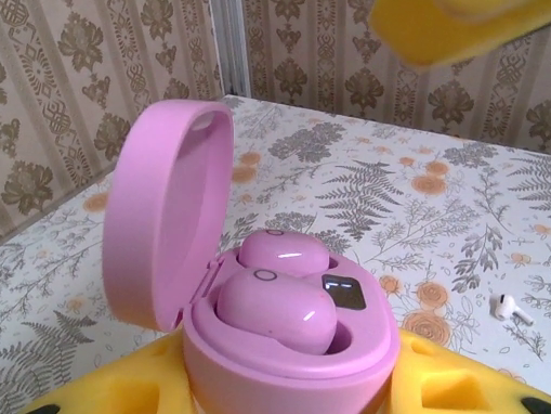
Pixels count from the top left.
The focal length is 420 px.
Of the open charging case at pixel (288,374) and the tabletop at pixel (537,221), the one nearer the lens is the open charging case.
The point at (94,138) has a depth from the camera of sixty centimetres.
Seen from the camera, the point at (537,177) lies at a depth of fifty-one centimetres.
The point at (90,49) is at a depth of fifty-five centimetres.
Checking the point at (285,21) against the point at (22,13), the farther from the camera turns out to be the point at (285,21).
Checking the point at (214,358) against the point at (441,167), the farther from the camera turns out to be the point at (441,167).
